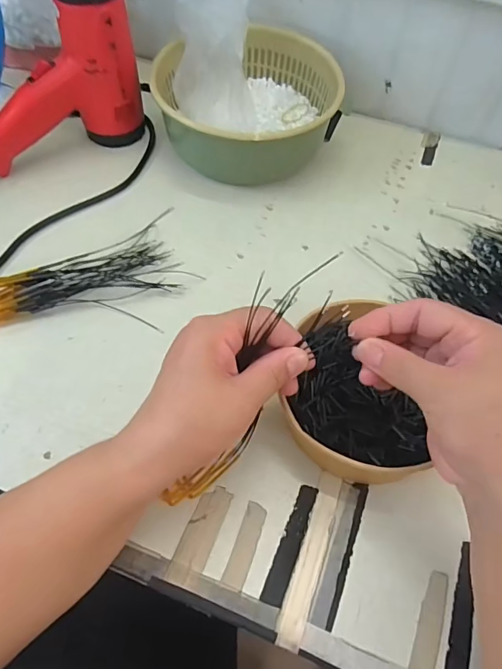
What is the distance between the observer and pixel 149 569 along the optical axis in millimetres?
307

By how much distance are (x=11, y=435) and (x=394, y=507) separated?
0.296 m

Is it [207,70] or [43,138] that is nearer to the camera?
[207,70]

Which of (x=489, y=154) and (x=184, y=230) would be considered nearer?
(x=184, y=230)

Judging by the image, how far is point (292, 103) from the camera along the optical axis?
560mm

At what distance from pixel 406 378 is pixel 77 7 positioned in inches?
17.63

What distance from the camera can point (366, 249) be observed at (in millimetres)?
475

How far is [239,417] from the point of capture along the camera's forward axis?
0.873 feet

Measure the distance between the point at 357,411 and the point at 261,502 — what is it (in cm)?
9.8

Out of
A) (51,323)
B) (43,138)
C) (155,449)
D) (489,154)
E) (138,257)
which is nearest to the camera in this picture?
(155,449)

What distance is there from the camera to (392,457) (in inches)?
12.83

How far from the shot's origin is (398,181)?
21.26 inches

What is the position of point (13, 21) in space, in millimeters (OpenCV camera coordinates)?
(-284, -374, 550)

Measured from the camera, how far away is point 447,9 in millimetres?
493

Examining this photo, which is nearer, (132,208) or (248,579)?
(248,579)

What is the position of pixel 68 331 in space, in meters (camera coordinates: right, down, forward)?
(-0.161, -0.003, 0.404)

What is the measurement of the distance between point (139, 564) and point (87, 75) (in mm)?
463

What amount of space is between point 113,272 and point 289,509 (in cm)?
26.5

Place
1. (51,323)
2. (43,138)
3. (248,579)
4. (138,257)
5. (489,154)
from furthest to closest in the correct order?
(489,154) → (43,138) → (138,257) → (51,323) → (248,579)

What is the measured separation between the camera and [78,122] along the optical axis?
53.8cm

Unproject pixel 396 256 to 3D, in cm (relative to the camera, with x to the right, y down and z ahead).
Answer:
(14.8, -7.9, 46.8)

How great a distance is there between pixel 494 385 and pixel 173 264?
1.014 ft

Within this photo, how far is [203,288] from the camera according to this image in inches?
17.27
